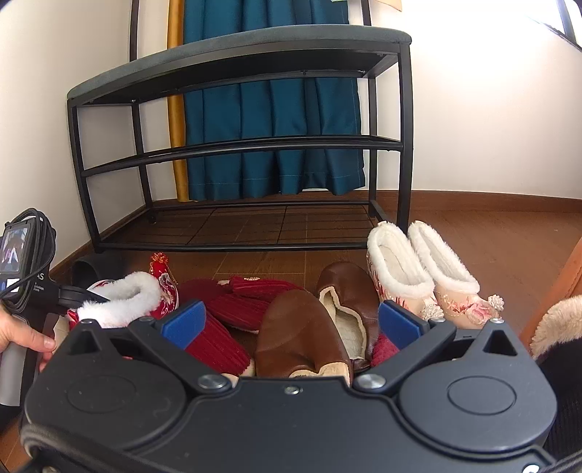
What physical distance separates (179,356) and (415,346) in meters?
0.068

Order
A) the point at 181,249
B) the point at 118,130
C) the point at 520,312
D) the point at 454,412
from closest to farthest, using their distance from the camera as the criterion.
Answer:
the point at 454,412, the point at 520,312, the point at 181,249, the point at 118,130

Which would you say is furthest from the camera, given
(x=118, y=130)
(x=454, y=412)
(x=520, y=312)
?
(x=118, y=130)

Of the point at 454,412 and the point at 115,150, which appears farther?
the point at 115,150

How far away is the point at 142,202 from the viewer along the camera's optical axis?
2.844 feet

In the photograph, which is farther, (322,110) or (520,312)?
(322,110)

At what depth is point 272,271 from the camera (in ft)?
1.903

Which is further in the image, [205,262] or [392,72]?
[392,72]

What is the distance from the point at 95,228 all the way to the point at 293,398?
766 millimetres

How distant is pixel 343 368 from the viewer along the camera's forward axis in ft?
0.791

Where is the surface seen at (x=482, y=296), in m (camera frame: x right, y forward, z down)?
(0.381, 0.441, 0.117)

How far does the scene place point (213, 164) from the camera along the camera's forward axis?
0.813 metres

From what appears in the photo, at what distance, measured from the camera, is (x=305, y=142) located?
481 mm

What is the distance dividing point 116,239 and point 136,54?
25.44 inches

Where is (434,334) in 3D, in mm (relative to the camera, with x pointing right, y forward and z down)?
(46, 76, 31)

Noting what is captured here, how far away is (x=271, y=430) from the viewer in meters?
0.042

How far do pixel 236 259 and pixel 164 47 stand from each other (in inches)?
30.49

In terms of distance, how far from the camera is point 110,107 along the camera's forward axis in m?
0.631

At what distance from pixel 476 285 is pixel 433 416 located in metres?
0.418

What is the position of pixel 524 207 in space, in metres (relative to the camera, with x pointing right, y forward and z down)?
(1.030, 0.872, -0.139)

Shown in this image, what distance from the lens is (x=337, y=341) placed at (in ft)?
0.900

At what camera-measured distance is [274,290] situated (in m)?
0.431

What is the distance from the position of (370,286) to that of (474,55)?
0.956 meters
